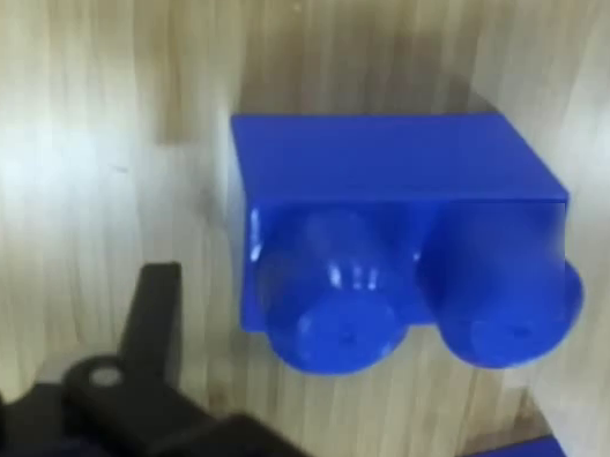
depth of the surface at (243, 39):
0.179 m
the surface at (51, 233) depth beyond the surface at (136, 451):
0.101 m
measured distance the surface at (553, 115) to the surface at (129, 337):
0.119 m
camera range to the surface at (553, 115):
0.199 m
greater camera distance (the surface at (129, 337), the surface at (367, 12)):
the surface at (367, 12)
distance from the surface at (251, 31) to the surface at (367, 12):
0.025 m
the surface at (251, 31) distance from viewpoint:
0.178 m
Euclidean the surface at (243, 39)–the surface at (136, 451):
0.105 m
